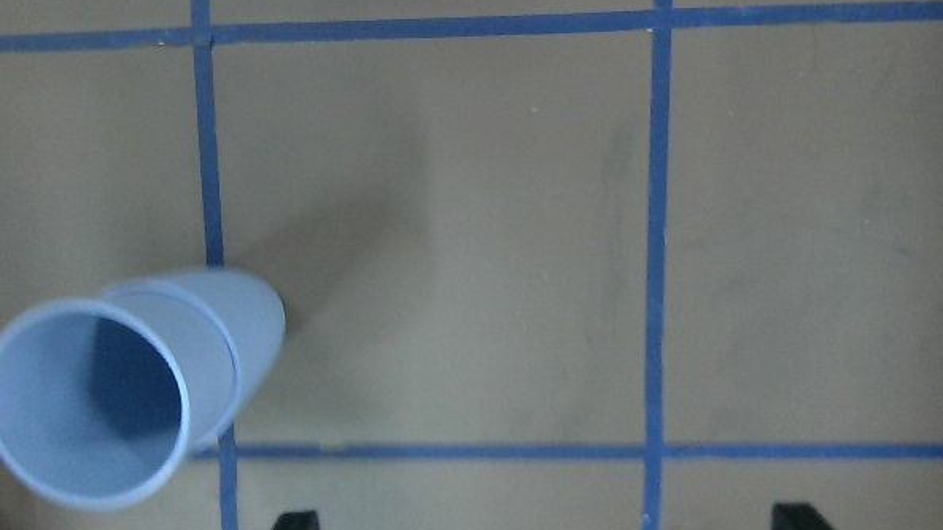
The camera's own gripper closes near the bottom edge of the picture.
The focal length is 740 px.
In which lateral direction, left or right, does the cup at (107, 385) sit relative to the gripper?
That's left.
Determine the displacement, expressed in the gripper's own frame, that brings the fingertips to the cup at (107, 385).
Move the gripper 18.6 centimetres left, 2.1 centimetres down and 17.6 centimetres forward.
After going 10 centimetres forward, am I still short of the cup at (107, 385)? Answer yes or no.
Yes
